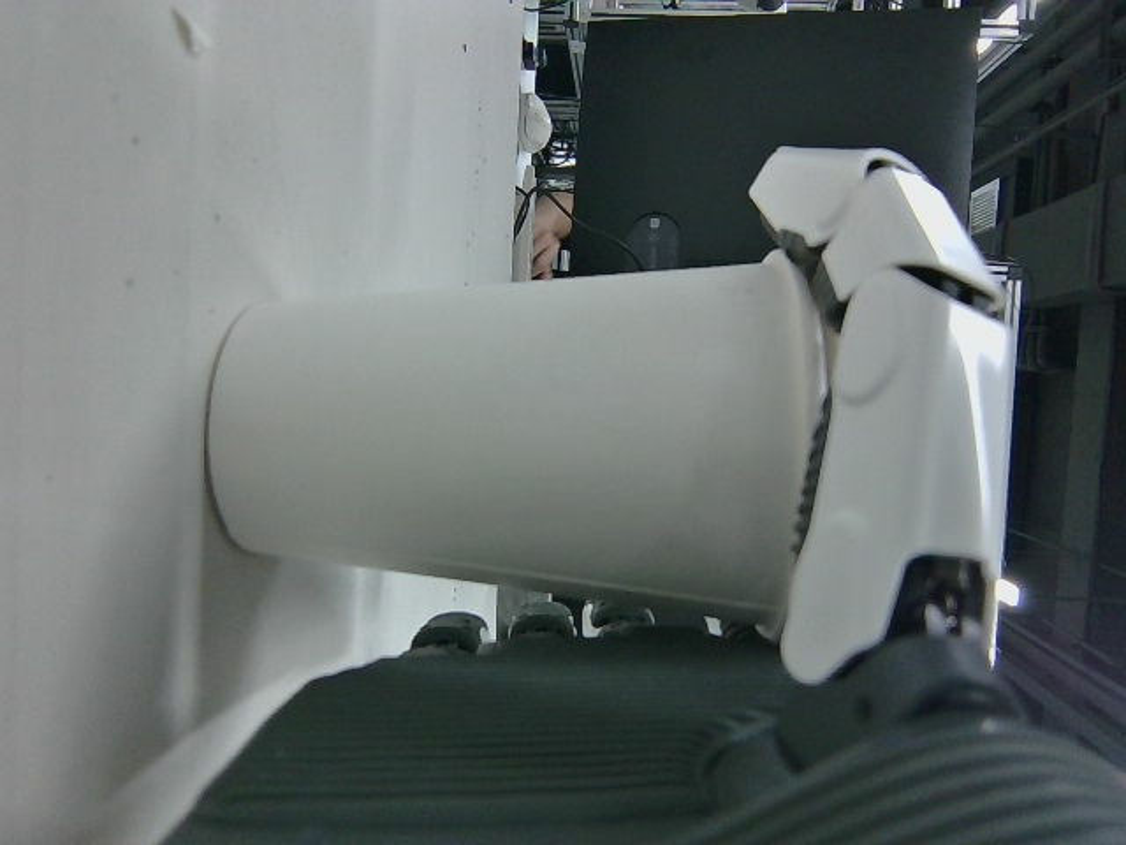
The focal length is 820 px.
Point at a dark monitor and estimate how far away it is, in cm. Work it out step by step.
Location: (690, 97)
Opposite edges: (580, 143), (972, 135)
Size in the image = √((972 − 580)² + (143 − 135)²) = 392 px
Actual size ≈ 31.1 cm
Distance = focal length × actual size / size in the image = 820 × 31.1 / 392 = 65.1 cm
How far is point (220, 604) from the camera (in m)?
0.16
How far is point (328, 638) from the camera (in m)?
0.22
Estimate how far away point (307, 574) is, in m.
0.20
